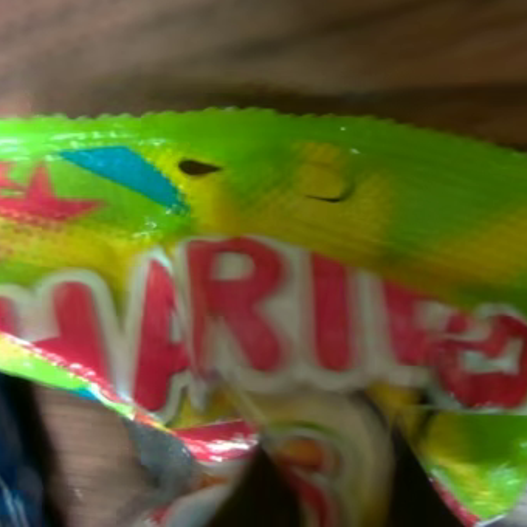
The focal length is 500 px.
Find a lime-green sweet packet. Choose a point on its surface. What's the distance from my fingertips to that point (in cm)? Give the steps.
Where the fingertips would meet: pixel (333, 430), depth ≈ 9.5 cm
Lime-green sweet packet: pixel (334, 278), depth ≈ 7.7 cm
Ahead = object depth - fingertip depth = 7.7 - 9.5 = -1.8 cm
Right of the fingertips ≈ 0.0 cm
Down from the fingertips ≈ -3.0 cm
Total distance = sqrt(ahead^2 + right^2 + down^2) = sqrt((-1.8)^2 + 0.0^2 + (-3.0)^2) = 3.5 cm
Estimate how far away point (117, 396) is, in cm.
8.0
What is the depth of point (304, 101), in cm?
8.7
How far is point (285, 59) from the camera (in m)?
0.085
